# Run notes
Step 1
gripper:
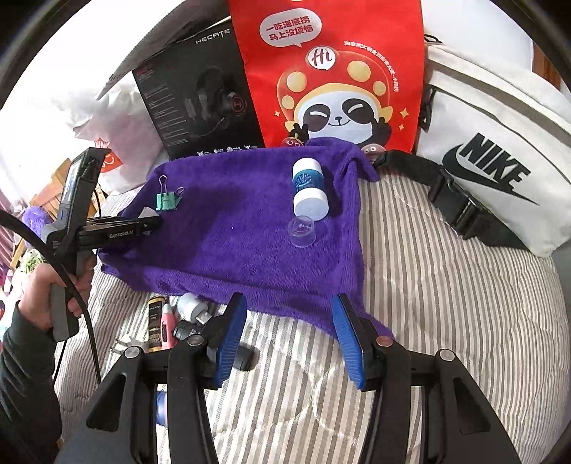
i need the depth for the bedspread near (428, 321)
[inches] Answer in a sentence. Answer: The camera sees the bedspread near (428, 321) at a depth of 6.0in.
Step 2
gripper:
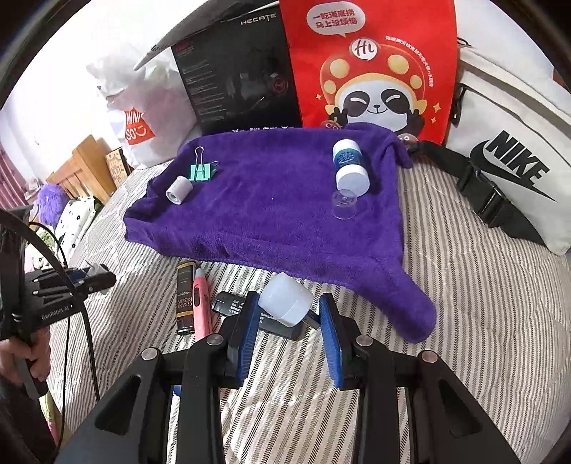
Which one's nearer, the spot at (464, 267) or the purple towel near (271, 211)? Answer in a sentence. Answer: Of the spot at (464, 267) and the purple towel near (271, 211), the shallower in depth is the spot at (464, 267).
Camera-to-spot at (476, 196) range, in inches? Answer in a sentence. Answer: In camera coordinates, the spot at (476, 196) has a depth of 7.4in.
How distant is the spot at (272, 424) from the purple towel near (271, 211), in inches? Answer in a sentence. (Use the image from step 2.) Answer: The real-world distance between the purple towel near (271, 211) and the spot at (272, 424) is approximately 8.2in.
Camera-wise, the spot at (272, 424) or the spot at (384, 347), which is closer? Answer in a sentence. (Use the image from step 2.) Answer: Measured from the camera, the closer of the spot at (272, 424) and the spot at (384, 347) is the spot at (384, 347).
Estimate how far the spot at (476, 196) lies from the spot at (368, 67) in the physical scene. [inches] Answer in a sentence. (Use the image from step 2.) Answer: The vector from the spot at (368, 67) to the spot at (476, 196) has a length of 8.3in.
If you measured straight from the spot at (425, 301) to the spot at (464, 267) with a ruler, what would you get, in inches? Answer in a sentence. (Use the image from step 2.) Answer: A string stretched from the spot at (425, 301) to the spot at (464, 267) would measure 3.2in.
